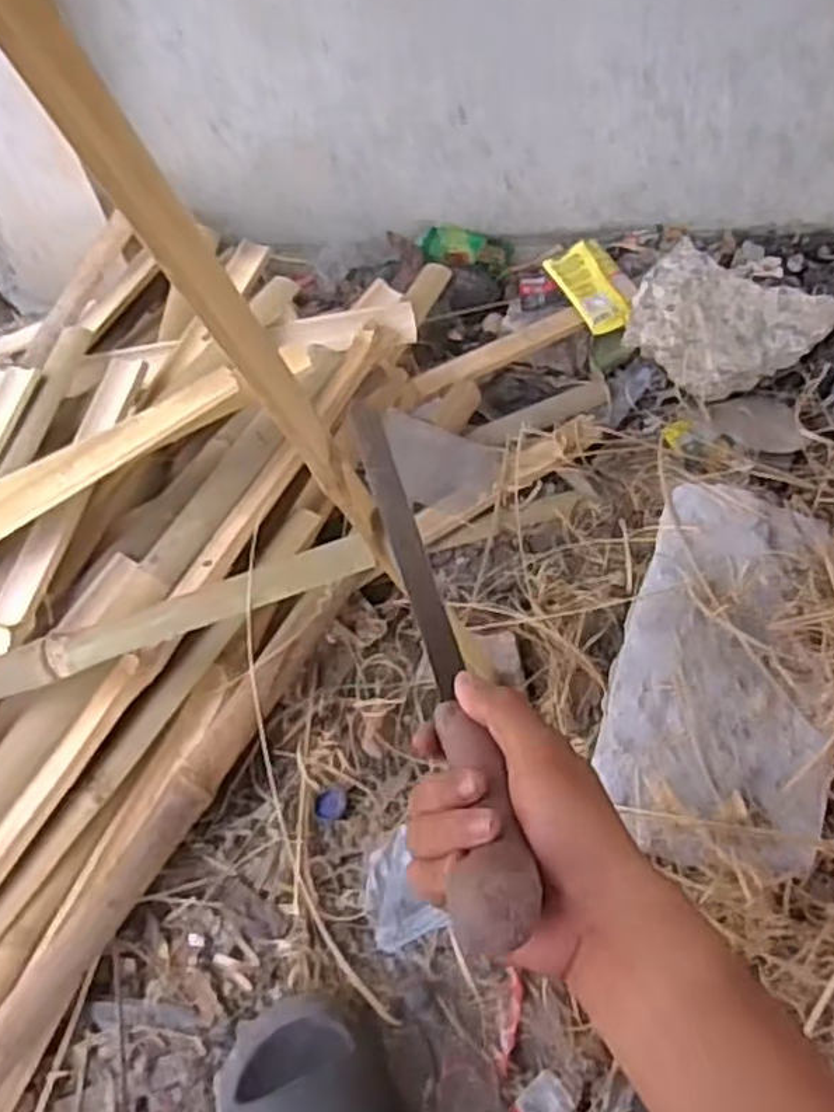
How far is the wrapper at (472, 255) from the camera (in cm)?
119.1
